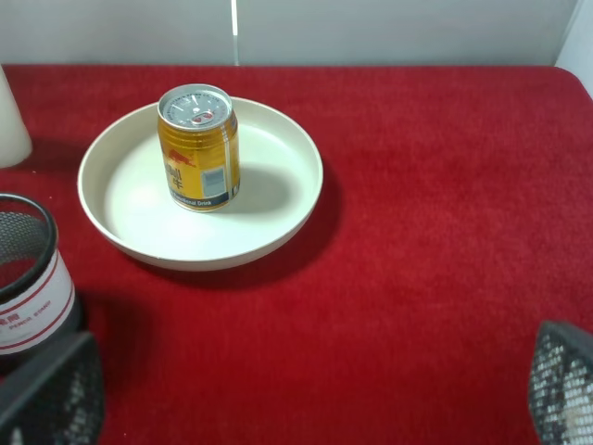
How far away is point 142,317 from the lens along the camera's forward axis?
1.406 ft

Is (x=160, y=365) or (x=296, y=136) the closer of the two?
(x=160, y=365)

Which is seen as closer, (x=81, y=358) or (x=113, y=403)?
(x=81, y=358)

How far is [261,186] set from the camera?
1.720 feet

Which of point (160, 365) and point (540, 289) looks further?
point (540, 289)

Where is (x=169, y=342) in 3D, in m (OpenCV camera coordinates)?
(-0.095, 0.088, 0.416)

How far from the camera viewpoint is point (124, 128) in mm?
538

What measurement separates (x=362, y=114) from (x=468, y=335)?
10.87 inches

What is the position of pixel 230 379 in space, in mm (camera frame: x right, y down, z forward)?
(-48, 110, 399)

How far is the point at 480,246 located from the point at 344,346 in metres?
0.163

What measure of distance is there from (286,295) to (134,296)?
11.8cm

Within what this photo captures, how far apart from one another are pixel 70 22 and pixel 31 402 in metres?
0.641

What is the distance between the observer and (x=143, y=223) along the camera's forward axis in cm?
48.6

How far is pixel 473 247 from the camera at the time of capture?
19.52 inches

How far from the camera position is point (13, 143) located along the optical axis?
20.50 inches

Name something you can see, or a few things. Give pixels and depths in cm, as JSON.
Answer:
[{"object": "plate", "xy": [200, 246], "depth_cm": 47.3}]

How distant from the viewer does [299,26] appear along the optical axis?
66.3 cm

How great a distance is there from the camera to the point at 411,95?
0.641 m
